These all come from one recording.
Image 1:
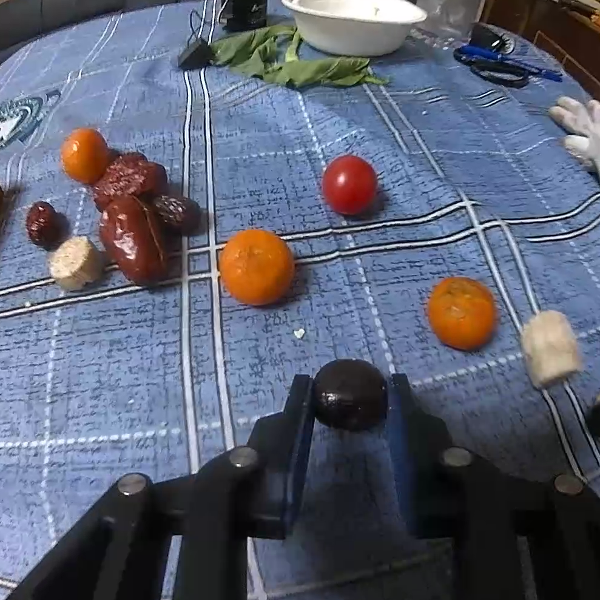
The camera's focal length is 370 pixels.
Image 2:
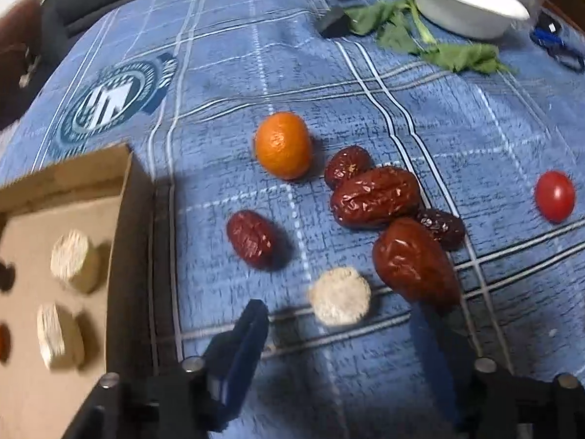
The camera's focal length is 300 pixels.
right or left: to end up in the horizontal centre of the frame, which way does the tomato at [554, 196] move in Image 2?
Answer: left
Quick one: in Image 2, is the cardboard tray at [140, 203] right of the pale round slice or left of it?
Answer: left
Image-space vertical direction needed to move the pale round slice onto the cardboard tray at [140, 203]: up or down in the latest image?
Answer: up
